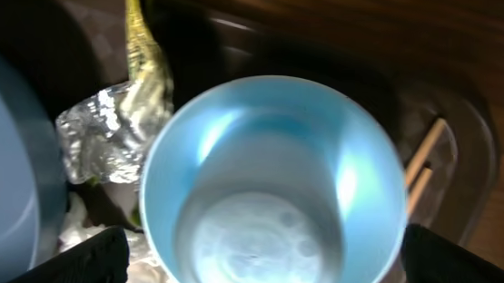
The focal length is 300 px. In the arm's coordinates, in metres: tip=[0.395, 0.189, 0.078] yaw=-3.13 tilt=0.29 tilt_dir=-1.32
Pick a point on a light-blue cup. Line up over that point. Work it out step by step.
Light-blue cup: at (273, 199)
Going straight down, the gripper lands at: (257, 251)
Offset right in the image ~ 0.005 m
Offset up in the image ~ 0.018 m
Image right, in the arm's axes = (cos(yaw), sin(yaw)) = (cos(-3.13), sin(-3.13)) = (-1.000, -0.012)
Image up, in the arm's axes = (-sin(yaw), cos(yaw)) = (0.012, -1.000)
Move = offset right * image right + offset up * image up = 0.005 * (-1.000, -0.012) + 0.018 * (0.012, -1.000) = (-0.005, -0.018) m
Goal = tip + move = (0.395, 0.189) + (-0.005, -0.018) = (0.390, 0.171) m
Distance to move = sqrt((-0.005)**2 + (-0.018)**2) = 0.019 m
Lined up before the move (within 0.02 m)? 0.019 < 0.02, so yes
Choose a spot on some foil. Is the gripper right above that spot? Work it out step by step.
Foil: at (110, 126)
Going straight down, the gripper lands at: (257, 251)
Offset right in the image ~ -0.095 m
Offset up in the image ~ 0.033 m
Image right, in the arm's axes = (cos(yaw), sin(yaw)) = (cos(-3.13), sin(-3.13)) = (-1.000, -0.012)
Image up, in the arm's axes = (-sin(yaw), cos(yaw)) = (0.012, -1.000)
Move = offset right * image right + offset up * image up = -0.095 * (-1.000, -0.012) + 0.033 * (0.012, -1.000) = (0.095, -0.032) m
Goal = tip + move = (0.395, 0.189) + (0.095, -0.032) = (0.490, 0.157) m
Distance to move = sqrt(0.095**2 + (-0.032)**2) = 0.100 m
Lined up (within 0.02 m)? 0.100 >= 0.02, so no
